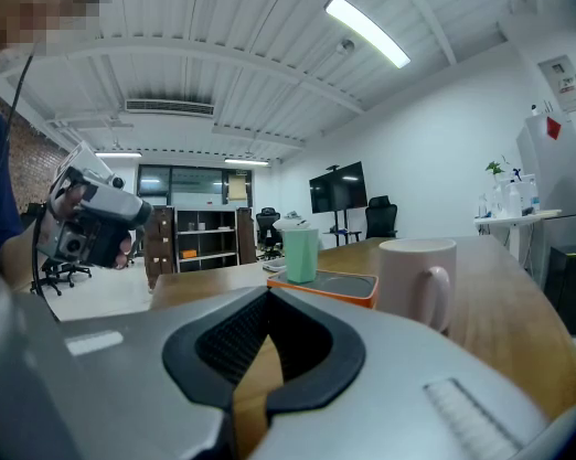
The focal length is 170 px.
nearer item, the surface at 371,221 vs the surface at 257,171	The surface at 371,221.
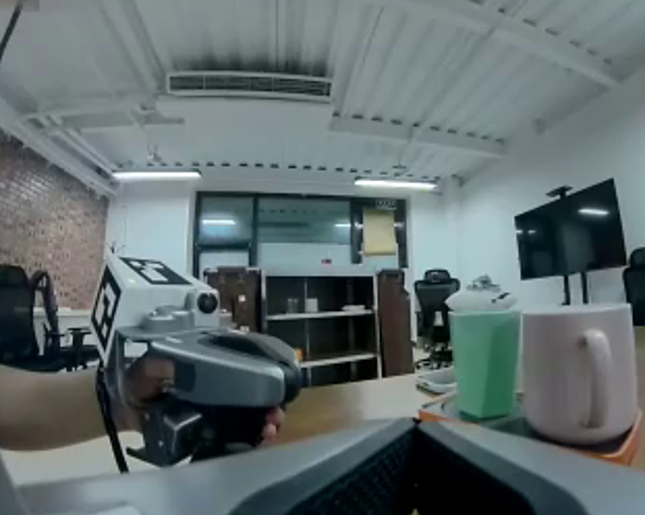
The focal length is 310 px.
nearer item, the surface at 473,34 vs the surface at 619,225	The surface at 619,225.
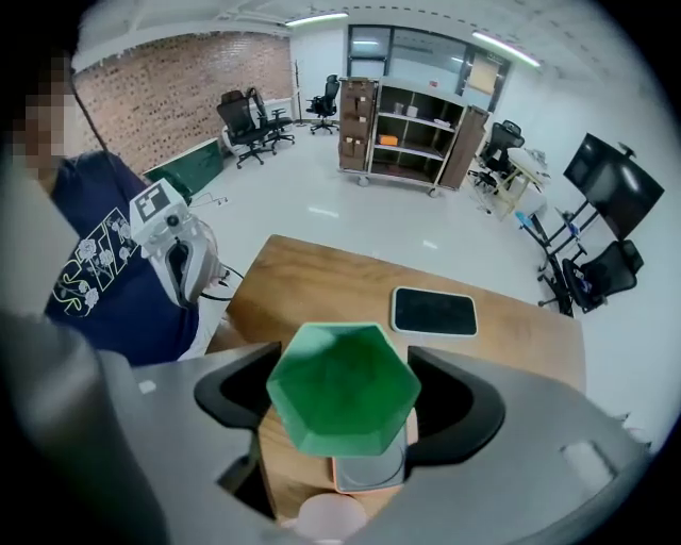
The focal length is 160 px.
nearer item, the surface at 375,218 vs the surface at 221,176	The surface at 375,218.
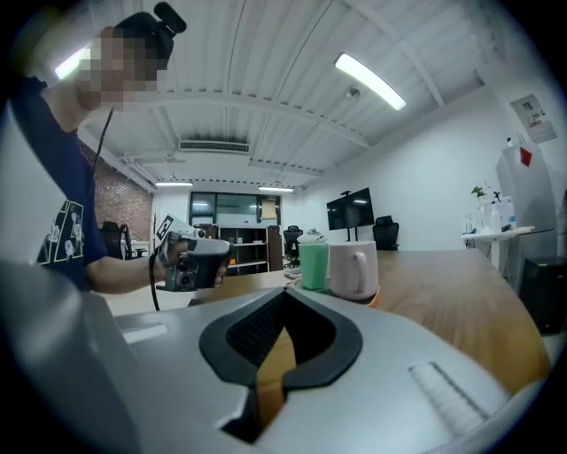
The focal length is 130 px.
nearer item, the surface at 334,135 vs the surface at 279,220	The surface at 334,135.
